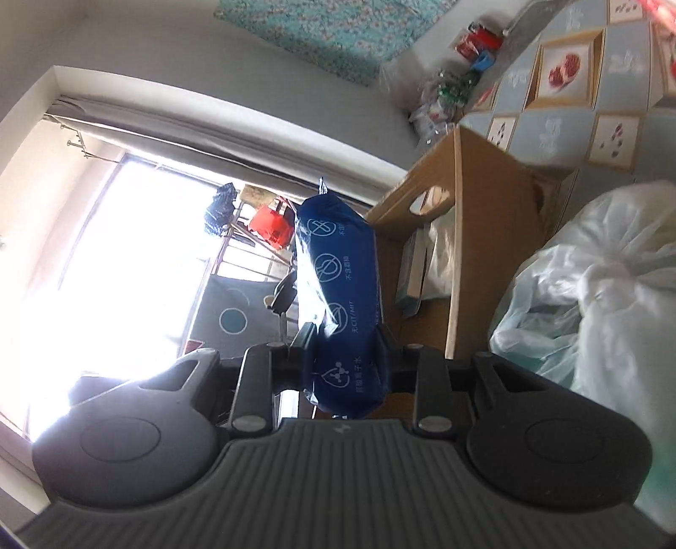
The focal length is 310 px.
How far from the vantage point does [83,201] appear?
235.2 cm

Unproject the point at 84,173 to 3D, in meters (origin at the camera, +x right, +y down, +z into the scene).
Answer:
(-2.750, -0.932, 2.411)

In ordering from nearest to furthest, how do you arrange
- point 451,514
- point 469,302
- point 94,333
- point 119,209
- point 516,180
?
point 451,514
point 469,302
point 516,180
point 94,333
point 119,209

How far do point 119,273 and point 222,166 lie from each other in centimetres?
172.8

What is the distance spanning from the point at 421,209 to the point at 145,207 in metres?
3.135

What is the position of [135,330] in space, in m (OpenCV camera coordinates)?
(-1.911, 0.633, 2.405)

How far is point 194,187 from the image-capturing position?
292.8 centimetres

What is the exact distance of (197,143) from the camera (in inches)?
64.33

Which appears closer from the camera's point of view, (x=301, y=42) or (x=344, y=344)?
(x=344, y=344)

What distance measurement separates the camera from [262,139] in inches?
66.45

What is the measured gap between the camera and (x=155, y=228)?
8.964 ft

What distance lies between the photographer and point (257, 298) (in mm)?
2738

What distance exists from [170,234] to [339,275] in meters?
3.182

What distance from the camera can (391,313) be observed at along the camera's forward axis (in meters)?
0.497

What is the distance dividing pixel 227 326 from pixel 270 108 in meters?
1.798

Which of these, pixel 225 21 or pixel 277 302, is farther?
pixel 277 302

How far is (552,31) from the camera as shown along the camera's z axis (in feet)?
0.979

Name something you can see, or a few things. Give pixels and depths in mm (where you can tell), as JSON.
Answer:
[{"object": "white plastic bag", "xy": [592, 287]}, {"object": "pack", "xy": [334, 270], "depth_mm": 132}]
